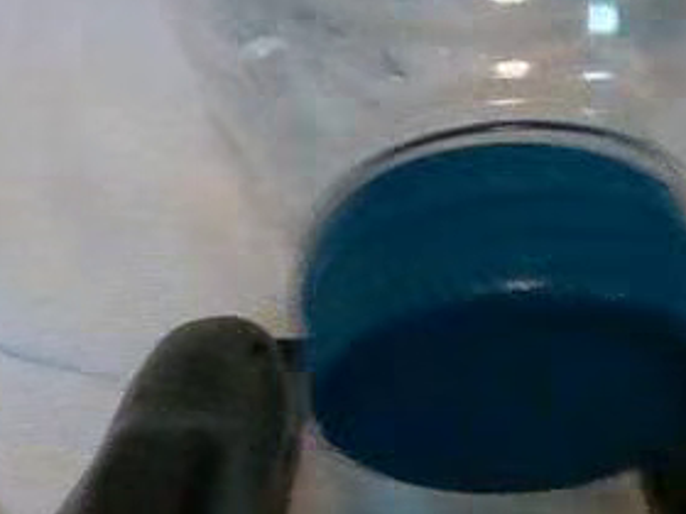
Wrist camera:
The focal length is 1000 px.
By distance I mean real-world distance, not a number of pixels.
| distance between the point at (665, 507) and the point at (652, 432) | 2.0 cm |
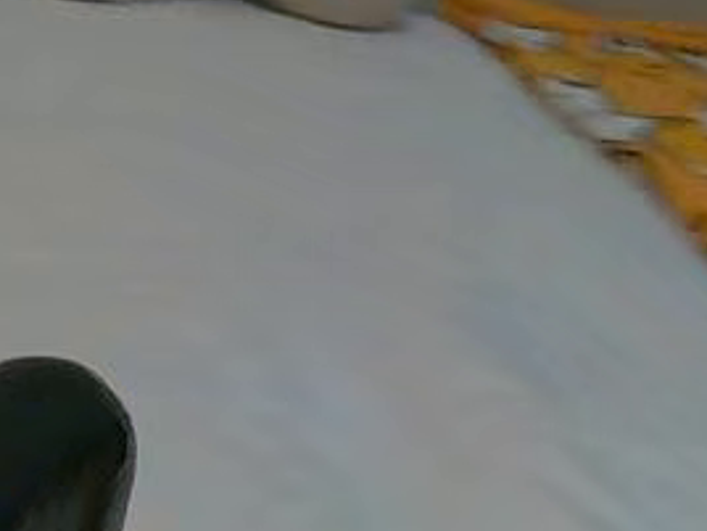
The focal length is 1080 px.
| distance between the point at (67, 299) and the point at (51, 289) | 1.2 cm |
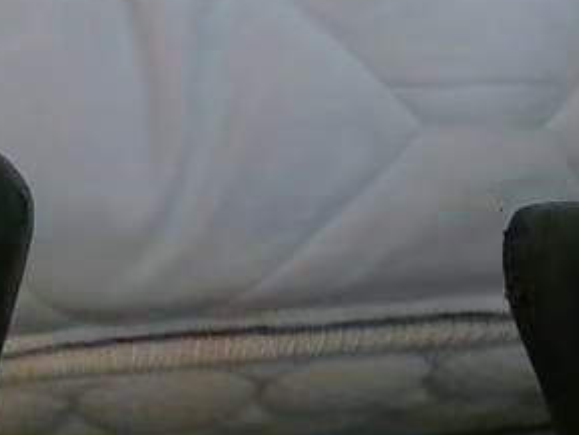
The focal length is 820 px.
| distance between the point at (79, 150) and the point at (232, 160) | 4.5 cm |
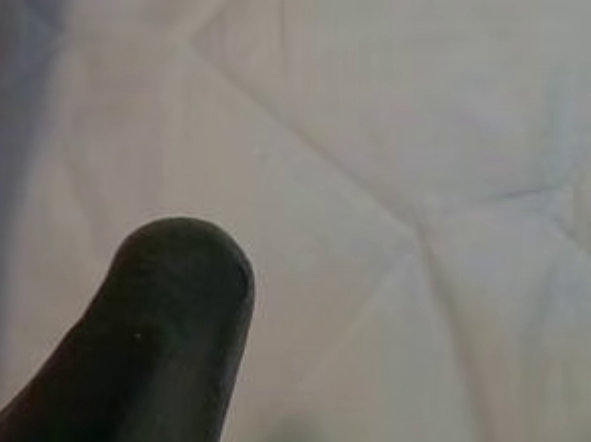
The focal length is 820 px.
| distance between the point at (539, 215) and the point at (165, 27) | 11.9 cm |
